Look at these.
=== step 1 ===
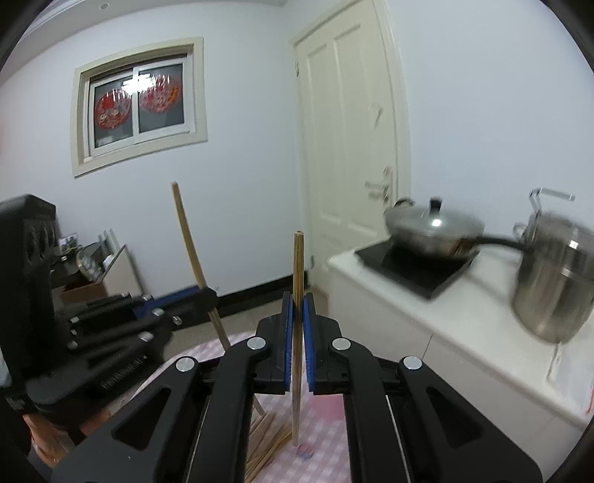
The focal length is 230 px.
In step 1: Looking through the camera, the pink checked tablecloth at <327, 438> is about 0.26 m away.
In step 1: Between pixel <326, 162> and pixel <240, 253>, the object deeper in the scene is pixel <240, 253>.
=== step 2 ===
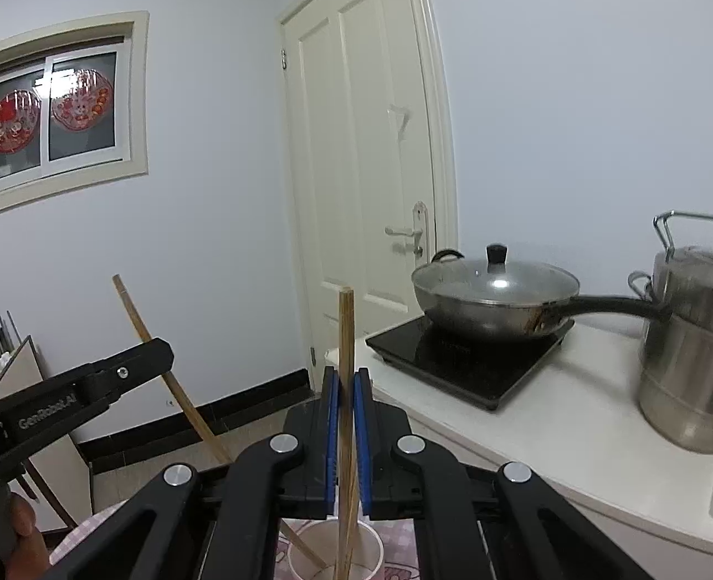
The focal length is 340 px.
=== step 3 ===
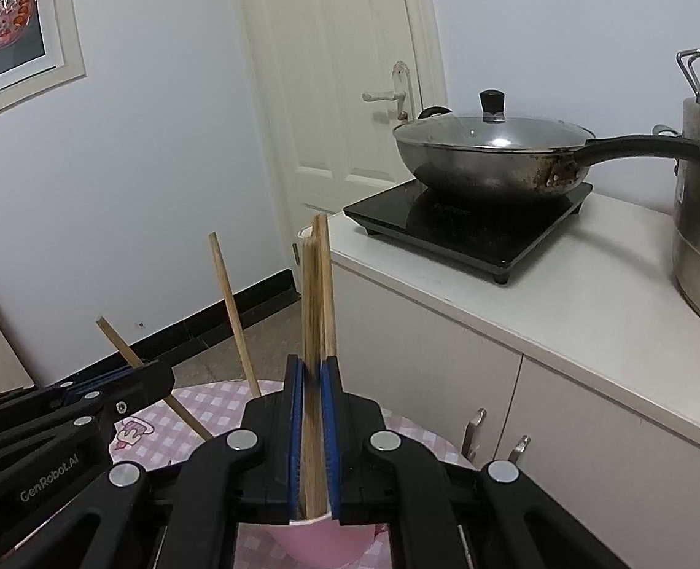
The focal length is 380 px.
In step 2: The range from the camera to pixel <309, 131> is 1.36 m.
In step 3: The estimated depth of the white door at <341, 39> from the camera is 0.94 m.
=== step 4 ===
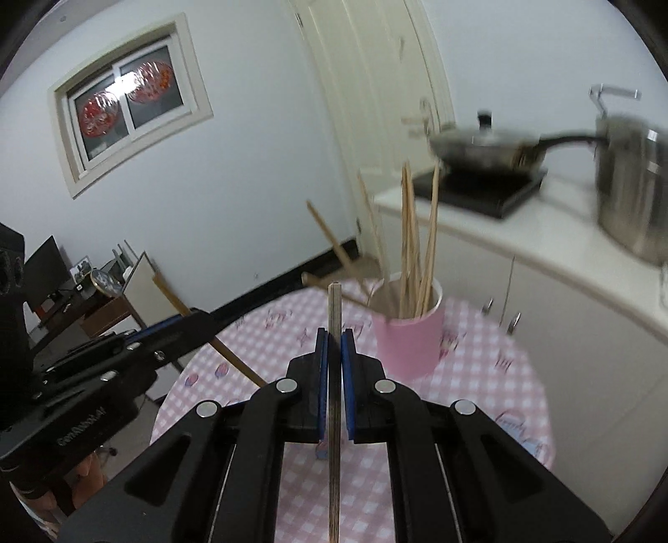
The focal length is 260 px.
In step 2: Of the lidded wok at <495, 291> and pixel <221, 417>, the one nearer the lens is the lidded wok at <495, 291>.
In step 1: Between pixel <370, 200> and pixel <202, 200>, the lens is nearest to pixel <370, 200>.
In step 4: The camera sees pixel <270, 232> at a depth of 1.64 m.
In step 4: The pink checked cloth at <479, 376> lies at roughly 0.26 m from the camera.
